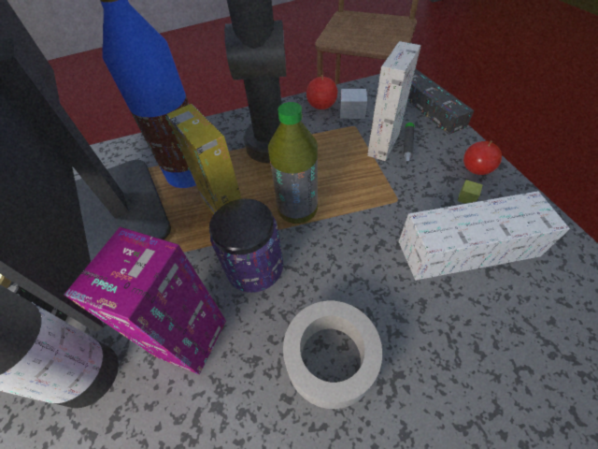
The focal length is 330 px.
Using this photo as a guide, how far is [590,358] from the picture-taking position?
41.0 centimetres

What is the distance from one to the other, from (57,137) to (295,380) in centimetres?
43.0

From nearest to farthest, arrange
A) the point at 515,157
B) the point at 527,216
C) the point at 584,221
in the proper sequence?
the point at 527,216
the point at 584,221
the point at 515,157

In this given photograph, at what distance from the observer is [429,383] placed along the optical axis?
15.80 inches

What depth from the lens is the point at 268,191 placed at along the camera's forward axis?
60.1cm

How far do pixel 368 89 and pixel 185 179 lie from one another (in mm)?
476

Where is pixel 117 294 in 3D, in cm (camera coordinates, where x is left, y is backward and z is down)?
(15.1, -27.4, 5.8)

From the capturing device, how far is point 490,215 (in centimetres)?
45.6

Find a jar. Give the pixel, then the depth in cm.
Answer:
[247,244], 39.3 cm

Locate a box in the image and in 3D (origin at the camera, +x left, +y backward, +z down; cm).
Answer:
(392, 98), at (-15.1, -53.0, -20.2)

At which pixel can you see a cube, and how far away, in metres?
(469, 192), 0.543 metres

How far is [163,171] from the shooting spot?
1.948ft

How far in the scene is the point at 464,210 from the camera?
46.4 cm

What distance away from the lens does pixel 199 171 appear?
0.464 m

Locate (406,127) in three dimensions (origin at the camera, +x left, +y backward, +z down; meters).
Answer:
(-0.219, -0.666, -0.196)

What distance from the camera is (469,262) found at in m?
0.467

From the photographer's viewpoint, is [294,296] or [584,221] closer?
[294,296]

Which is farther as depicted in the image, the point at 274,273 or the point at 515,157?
the point at 515,157

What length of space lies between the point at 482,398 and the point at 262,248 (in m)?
0.317

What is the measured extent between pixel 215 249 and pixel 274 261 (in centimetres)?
8.0
